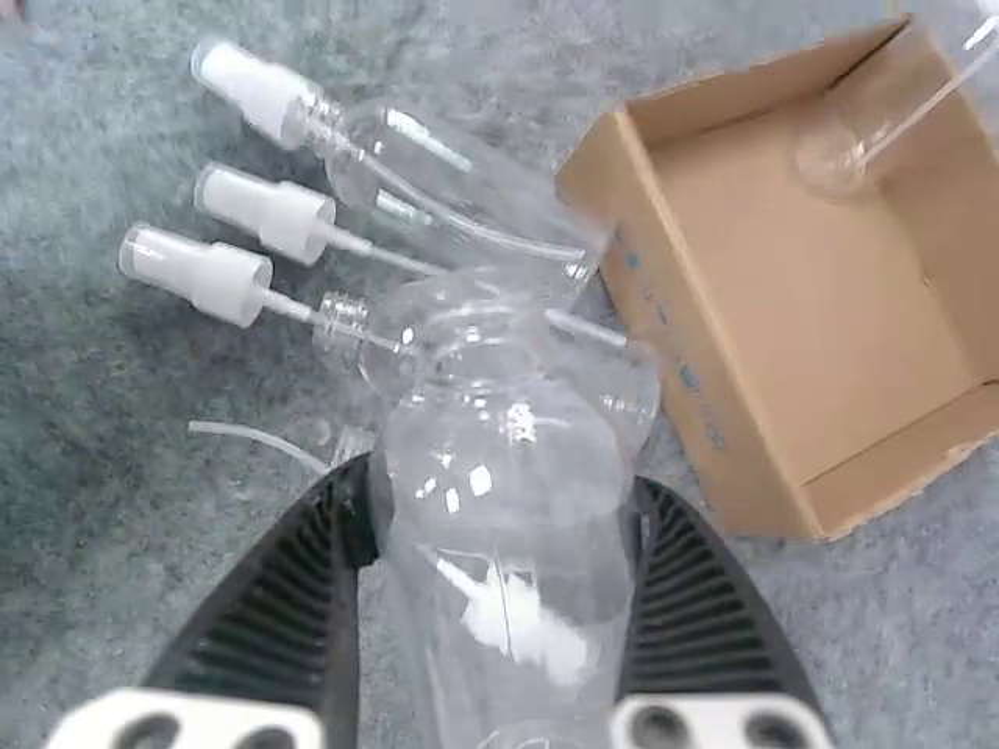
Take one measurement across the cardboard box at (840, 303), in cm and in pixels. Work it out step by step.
True size ≈ 16.6 cm
Edge pixels: (732, 73), (925, 482)
Apparent size = sqrt((925 - 732)^2 + (482 - 73)^2) = 452 px
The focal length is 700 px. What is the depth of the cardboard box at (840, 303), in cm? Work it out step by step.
Depth = focal length * true size / apparent size = 700 * 16.6 / 452 = 25.7 cm
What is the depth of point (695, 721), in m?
0.07
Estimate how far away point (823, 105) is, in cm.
33.9
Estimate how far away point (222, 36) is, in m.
0.27
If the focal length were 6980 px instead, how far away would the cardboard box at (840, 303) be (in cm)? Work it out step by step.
Depth = focal length * true size / apparent size = 6980 * 16.6 / 452 = 256.3 cm
